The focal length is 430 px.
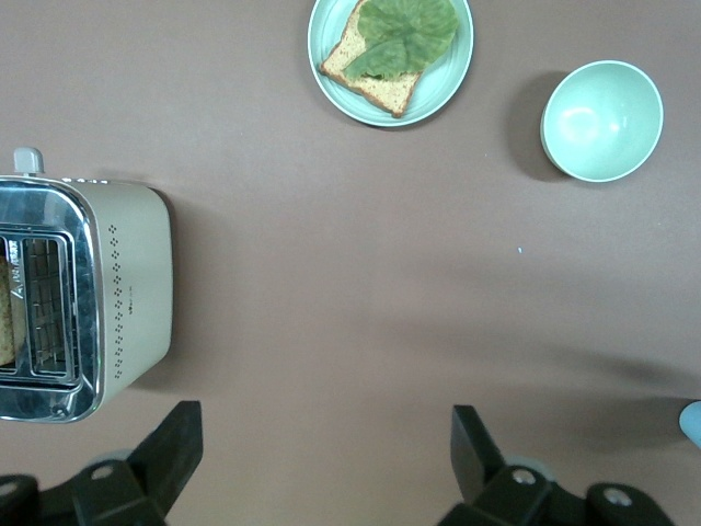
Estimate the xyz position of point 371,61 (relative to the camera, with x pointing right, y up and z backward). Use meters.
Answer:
(0.021, 0.245, -0.503)

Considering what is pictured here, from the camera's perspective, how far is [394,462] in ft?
2.04

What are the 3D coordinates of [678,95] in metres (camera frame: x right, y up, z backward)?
(0.406, 0.215, -0.526)

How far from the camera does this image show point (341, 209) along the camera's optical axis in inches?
22.20

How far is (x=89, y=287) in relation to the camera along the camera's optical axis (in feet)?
1.36

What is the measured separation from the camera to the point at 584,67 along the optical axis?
1.573 feet

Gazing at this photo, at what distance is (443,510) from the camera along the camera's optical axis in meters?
0.63

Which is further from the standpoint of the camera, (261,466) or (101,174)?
(261,466)

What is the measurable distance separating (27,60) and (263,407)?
1.821 ft

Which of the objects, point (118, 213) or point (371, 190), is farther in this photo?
point (371, 190)

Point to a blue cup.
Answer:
(692, 422)

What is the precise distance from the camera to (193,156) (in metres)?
0.56

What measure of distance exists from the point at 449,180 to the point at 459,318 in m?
0.19

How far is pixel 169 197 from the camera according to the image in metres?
0.57

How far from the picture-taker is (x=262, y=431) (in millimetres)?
621

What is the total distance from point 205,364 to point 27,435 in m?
0.30

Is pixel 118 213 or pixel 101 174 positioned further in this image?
pixel 101 174

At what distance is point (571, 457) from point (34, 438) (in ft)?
2.62
